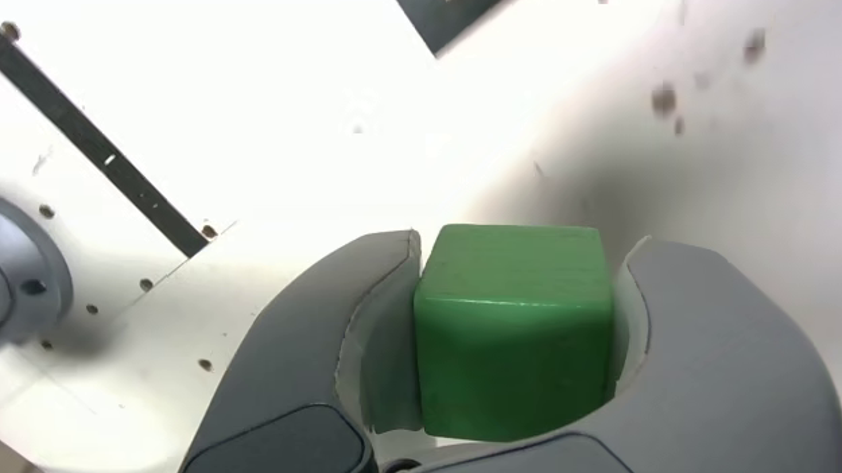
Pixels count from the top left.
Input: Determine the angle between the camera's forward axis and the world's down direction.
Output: 26 deg
